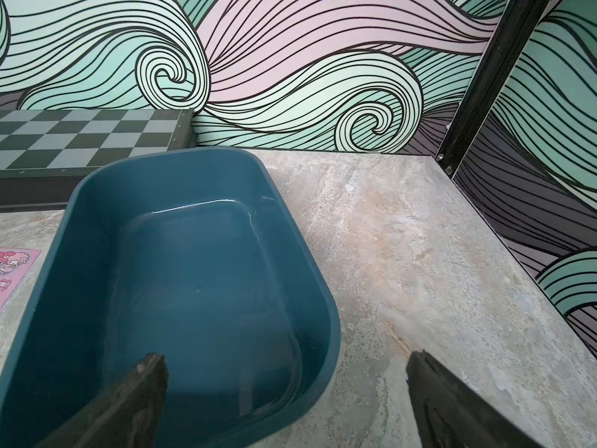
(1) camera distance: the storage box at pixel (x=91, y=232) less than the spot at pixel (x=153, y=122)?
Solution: Yes.
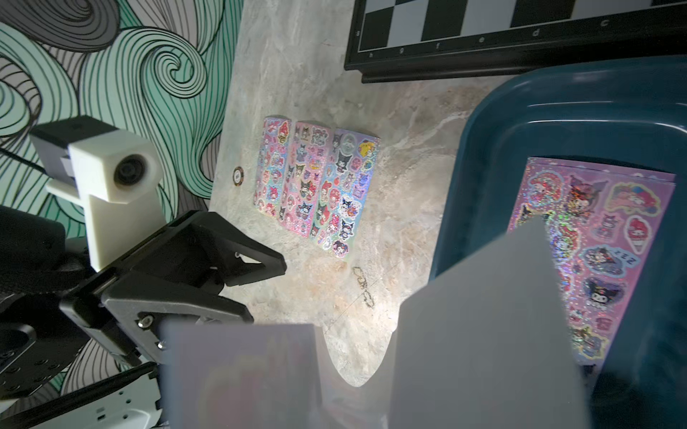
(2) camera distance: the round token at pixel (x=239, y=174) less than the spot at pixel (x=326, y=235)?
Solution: No.
